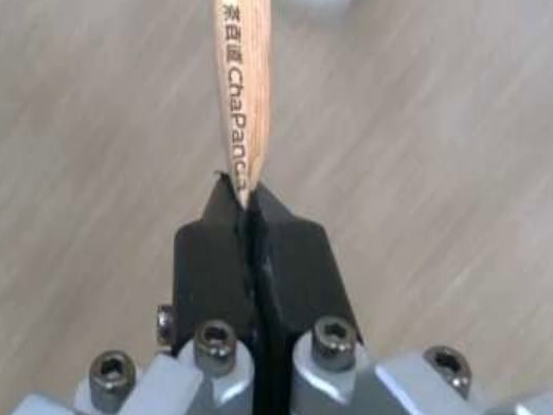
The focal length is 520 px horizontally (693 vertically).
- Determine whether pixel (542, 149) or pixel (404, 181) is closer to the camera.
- pixel (404, 181)
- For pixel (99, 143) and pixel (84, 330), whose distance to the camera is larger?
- pixel (99, 143)
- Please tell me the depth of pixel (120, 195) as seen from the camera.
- ~271 millimeters
